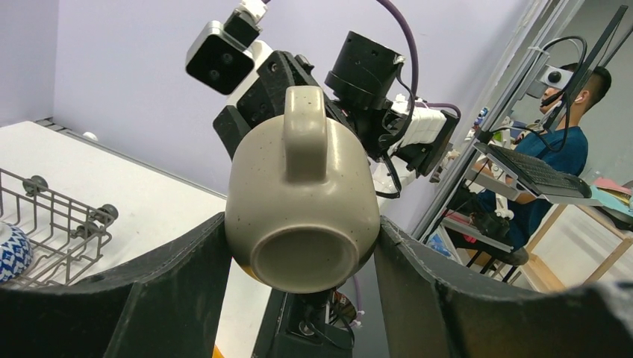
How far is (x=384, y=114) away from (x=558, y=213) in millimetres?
3019

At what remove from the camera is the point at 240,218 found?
0.116 metres

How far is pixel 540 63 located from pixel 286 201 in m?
0.781

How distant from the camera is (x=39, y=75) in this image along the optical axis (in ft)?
2.533

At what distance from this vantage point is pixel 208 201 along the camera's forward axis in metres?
0.790

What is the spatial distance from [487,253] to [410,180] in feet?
3.859

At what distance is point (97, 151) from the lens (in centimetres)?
78.8

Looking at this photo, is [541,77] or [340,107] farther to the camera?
[541,77]

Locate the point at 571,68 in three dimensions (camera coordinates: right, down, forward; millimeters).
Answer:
(536, -240, 666)

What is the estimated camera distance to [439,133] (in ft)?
1.795

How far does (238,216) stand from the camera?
0.117 m

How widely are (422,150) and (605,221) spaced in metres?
2.485

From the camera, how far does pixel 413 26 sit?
753 millimetres

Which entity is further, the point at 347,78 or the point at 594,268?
the point at 594,268

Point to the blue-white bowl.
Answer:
(10, 253)

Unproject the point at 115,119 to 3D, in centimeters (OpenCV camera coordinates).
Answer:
(-52.8, -16.8, 84.8)

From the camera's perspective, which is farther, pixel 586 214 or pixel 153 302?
pixel 586 214

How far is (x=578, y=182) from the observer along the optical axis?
33.63 inches
